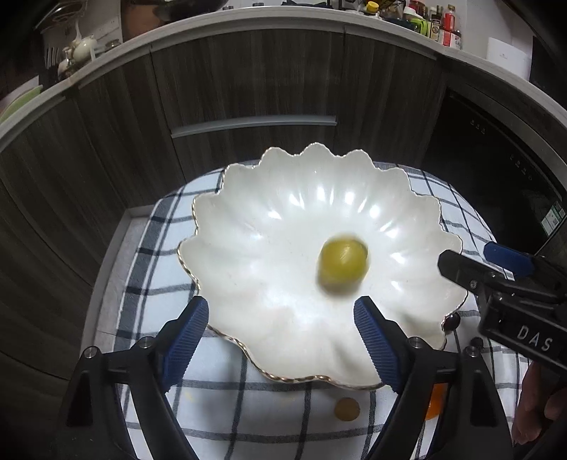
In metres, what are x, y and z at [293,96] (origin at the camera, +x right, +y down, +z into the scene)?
(0.042, -0.462, 0.585)

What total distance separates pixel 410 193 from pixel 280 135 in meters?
0.58

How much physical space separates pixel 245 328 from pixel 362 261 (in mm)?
120

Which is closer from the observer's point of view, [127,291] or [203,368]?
[203,368]

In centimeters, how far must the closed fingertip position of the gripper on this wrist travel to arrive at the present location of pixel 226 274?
9.6

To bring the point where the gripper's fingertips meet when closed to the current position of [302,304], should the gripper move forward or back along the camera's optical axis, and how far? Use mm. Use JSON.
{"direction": "forward", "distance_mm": 77}

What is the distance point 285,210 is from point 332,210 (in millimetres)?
64

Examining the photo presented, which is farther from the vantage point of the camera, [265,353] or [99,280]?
[99,280]

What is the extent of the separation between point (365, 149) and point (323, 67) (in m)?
0.36

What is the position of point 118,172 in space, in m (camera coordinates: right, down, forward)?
(-0.706, -0.297, 0.724)

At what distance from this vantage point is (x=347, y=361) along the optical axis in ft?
0.52

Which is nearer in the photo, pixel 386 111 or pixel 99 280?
pixel 386 111

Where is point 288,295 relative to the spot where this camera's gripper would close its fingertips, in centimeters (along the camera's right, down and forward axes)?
(0.8, 2.0, 8.4)

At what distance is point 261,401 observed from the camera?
0.15 m

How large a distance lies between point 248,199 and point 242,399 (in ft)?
0.72

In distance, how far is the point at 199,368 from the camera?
0.17 meters

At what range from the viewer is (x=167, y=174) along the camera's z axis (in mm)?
781

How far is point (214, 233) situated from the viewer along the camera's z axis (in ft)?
0.72

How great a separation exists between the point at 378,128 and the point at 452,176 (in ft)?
1.08

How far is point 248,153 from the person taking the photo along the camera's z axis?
29.40 inches

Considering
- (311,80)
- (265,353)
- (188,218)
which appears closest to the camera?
(265,353)

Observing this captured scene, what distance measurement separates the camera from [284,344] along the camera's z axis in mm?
173

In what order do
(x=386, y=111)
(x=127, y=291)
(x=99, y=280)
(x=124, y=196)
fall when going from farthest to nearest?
(x=124, y=196) > (x=99, y=280) > (x=386, y=111) > (x=127, y=291)

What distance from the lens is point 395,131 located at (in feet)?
2.21

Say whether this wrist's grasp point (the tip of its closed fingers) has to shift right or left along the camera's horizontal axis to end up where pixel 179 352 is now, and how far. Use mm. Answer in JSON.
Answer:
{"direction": "left", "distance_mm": 39}

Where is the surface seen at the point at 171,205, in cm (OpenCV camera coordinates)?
(-16.6, -5.5, 30.0)

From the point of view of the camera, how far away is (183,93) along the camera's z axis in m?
0.53
